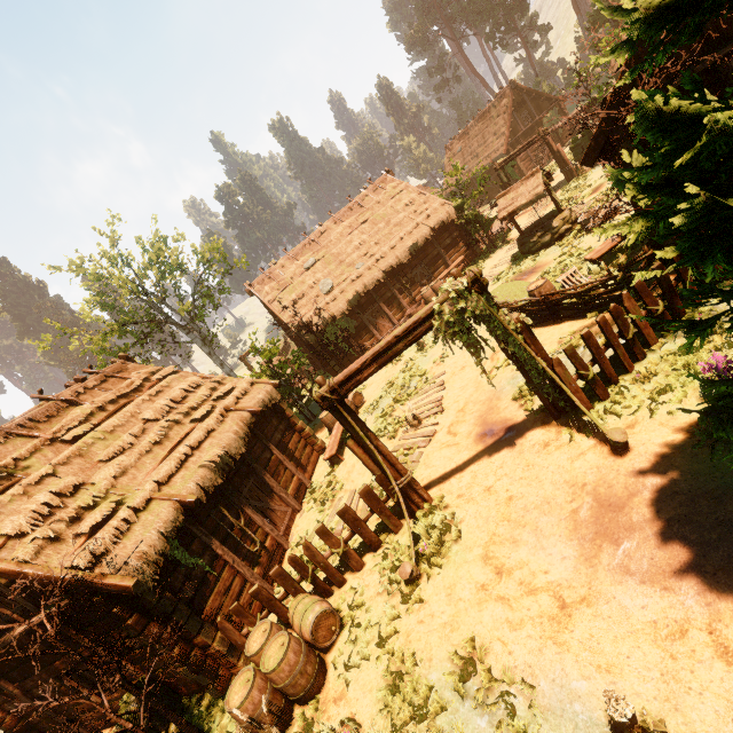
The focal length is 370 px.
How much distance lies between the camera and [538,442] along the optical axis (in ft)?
24.7

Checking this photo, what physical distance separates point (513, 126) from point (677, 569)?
4172cm

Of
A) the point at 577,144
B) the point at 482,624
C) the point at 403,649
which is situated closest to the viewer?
the point at 482,624

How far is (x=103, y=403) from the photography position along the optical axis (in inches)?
463

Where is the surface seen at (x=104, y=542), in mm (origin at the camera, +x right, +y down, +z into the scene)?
(-5272, 3541, 7383)

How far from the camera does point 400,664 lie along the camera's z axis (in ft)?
18.5

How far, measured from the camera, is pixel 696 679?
12.4 feet

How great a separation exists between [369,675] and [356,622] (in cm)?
105

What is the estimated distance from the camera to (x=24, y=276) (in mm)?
69938

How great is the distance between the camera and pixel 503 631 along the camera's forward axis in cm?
518

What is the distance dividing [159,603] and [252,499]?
3.94 meters

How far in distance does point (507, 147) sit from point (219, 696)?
4240 cm

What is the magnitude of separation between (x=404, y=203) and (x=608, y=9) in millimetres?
22192

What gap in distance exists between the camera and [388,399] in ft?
47.5

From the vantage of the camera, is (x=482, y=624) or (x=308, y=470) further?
(x=308, y=470)

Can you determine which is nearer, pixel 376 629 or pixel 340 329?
pixel 376 629

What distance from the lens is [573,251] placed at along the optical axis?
13.9m

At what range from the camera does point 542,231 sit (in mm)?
15633

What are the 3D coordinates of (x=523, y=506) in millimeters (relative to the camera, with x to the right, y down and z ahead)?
(2860, 2548, 6656)

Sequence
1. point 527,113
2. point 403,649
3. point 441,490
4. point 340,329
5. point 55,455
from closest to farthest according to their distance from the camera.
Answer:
point 403,649, point 441,490, point 55,455, point 340,329, point 527,113

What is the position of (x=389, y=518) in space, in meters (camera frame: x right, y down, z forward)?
(0.52, 3.34, 8.05)

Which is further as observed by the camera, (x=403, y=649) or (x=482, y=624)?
(x=403, y=649)

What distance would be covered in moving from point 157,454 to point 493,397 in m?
9.38
